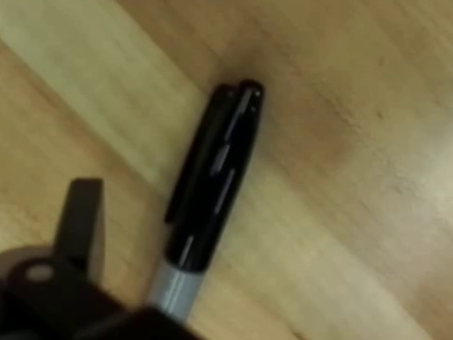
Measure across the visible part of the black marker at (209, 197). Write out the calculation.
True span ≈ 1.5 cm
Edge pixels: (176, 185), (232, 206)
Apparent span = √((232 − 176)² + (206 − 185)²) = 60 px
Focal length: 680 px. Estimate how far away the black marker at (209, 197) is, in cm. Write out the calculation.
Depth = focal length × true span / apparent span = 680 × 1.5 / 60 = 17.0 cm
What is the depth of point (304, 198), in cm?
18.6
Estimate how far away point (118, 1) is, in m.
0.166
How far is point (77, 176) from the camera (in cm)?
17.4
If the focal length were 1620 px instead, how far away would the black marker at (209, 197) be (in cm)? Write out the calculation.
Depth = focal length × true span / apparent span = 1620 × 1.5 / 60 = 40.5 cm
